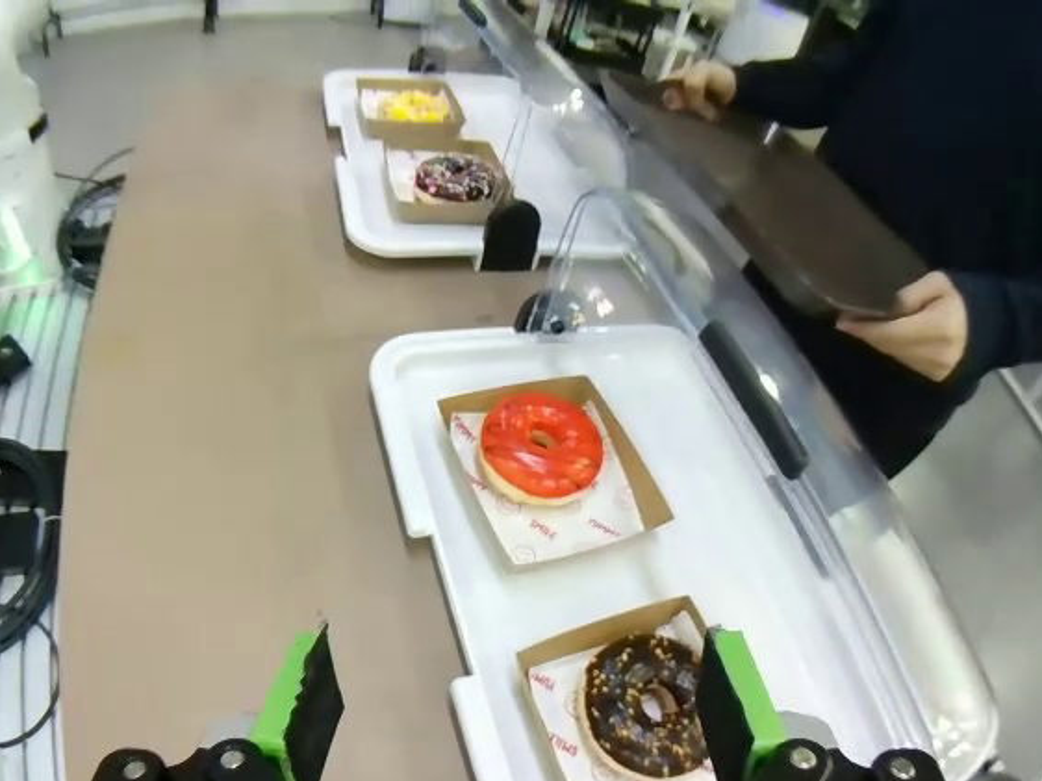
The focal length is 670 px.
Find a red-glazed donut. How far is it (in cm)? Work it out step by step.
Location: (542, 444)
Edges: (481, 449), (601, 449)
Size in the image = 601 - 481 = 120 px
Real size ≈ 8.7 cm
Depth = focal length · real size / size in the image = 670 · 8.7 / 120 = 48.6 cm
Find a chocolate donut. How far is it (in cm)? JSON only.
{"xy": [640, 666], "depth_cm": 38.7}
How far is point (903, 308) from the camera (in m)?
0.405
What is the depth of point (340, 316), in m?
0.566
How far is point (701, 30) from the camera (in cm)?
271.7
